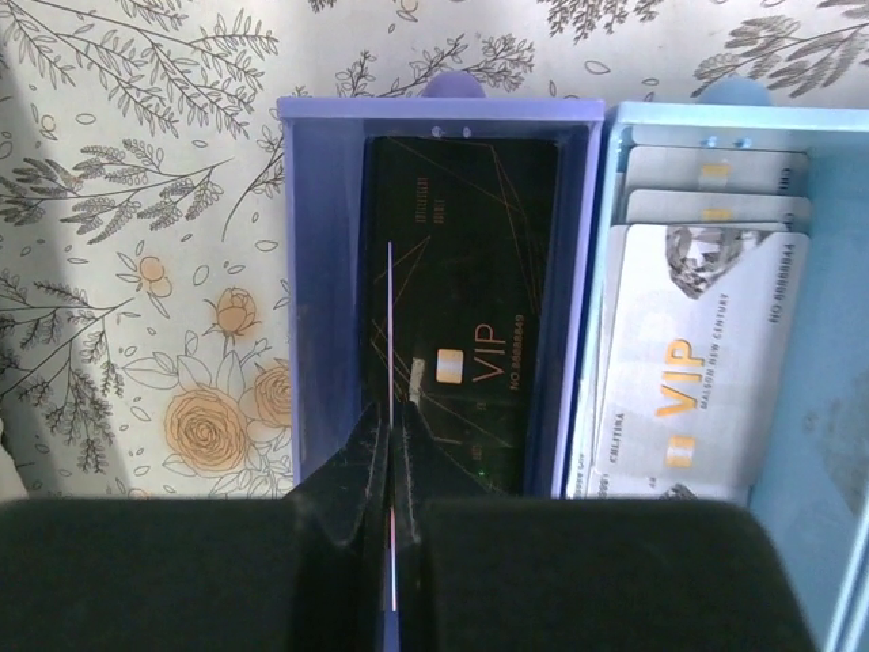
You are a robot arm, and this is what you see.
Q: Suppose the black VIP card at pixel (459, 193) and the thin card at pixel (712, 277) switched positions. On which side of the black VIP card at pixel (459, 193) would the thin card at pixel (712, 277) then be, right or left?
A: left
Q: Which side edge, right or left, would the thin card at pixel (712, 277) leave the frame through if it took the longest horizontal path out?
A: left
